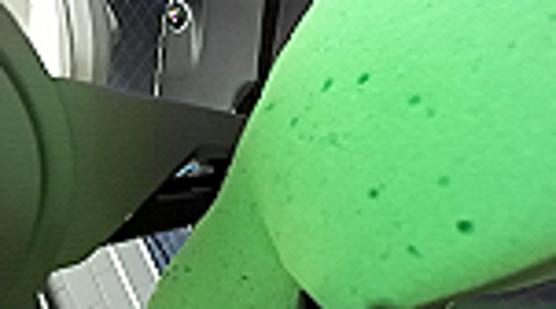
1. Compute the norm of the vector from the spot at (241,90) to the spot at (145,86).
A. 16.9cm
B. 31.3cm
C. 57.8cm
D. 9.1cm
C. 57.8cm
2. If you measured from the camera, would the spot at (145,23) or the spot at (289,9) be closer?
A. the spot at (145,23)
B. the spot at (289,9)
B. the spot at (289,9)
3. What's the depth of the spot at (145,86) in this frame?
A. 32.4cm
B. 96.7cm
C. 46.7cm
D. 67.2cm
B. 96.7cm
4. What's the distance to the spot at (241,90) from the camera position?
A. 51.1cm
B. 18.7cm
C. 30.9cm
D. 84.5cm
A. 51.1cm
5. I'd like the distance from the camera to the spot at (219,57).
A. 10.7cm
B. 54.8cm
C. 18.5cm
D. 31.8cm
B. 54.8cm
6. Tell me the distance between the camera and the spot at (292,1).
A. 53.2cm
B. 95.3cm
A. 53.2cm
